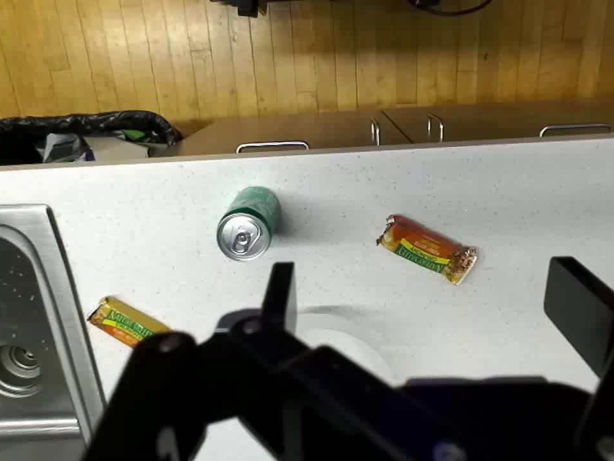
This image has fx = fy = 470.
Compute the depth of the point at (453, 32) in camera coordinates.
The point at (453, 32) sits 128.2 cm from the camera.
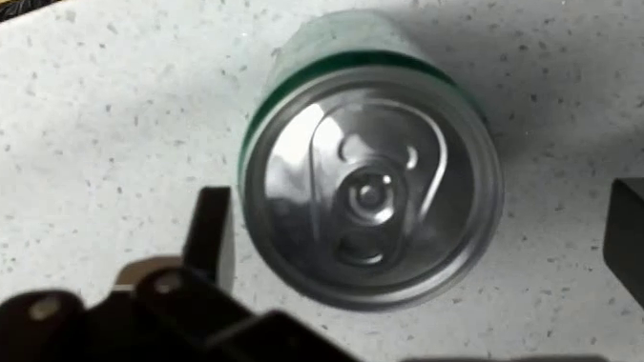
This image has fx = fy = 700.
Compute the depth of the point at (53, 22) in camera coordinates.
The point at (53, 22) sits 23.4 cm from the camera.
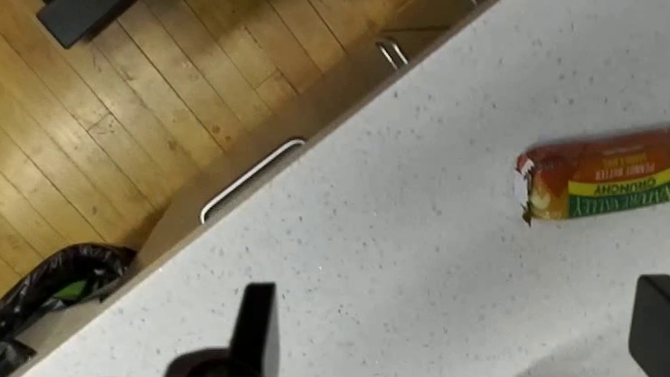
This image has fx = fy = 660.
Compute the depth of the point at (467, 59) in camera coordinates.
The point at (467, 59) sits 38.9 cm from the camera.
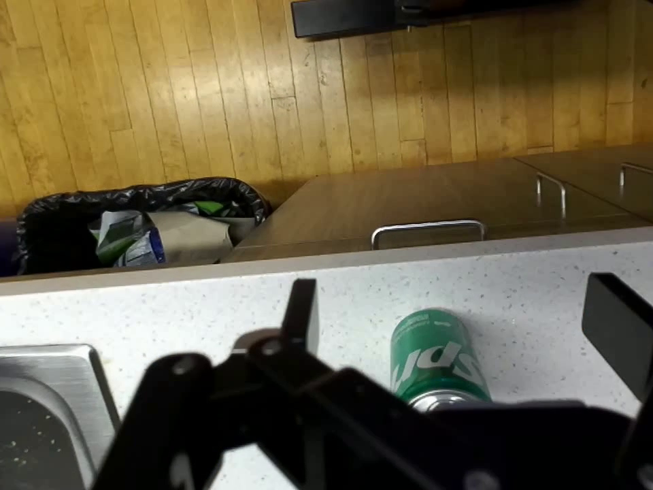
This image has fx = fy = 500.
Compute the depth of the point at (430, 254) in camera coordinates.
The point at (430, 254) sits 35.1 cm from the camera.
